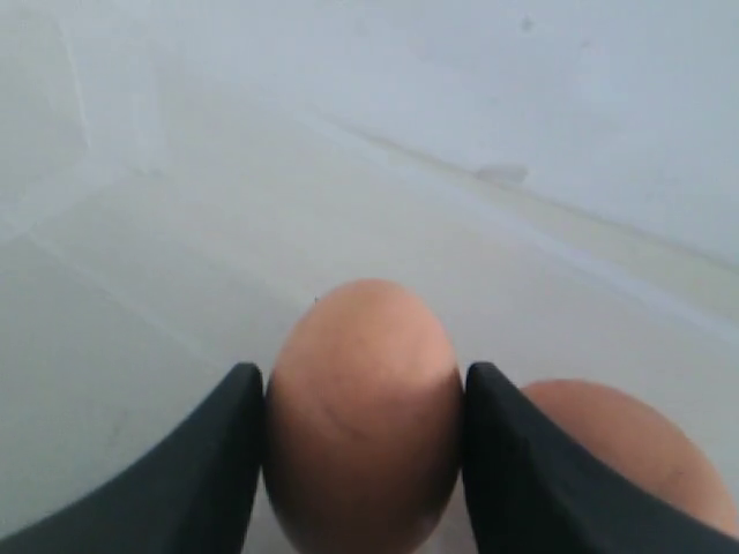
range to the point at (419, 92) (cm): 25
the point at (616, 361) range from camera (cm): 19
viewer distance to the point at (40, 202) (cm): 20
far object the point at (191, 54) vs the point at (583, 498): point at (191, 54)
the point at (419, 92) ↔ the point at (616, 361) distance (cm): 13
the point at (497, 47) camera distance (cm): 22
